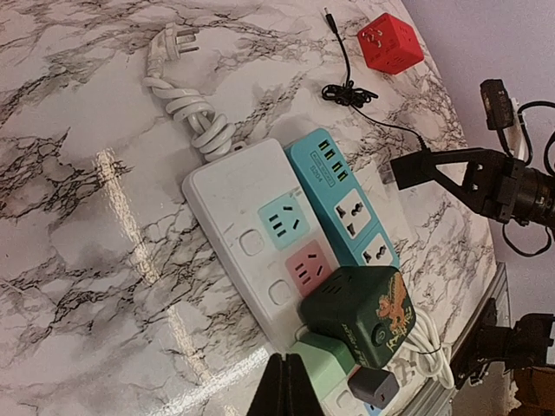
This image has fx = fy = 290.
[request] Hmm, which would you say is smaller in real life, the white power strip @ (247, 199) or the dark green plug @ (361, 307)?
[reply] The dark green plug
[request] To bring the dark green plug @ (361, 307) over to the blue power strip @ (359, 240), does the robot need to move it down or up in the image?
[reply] Up
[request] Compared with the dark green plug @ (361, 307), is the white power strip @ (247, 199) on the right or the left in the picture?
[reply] Left
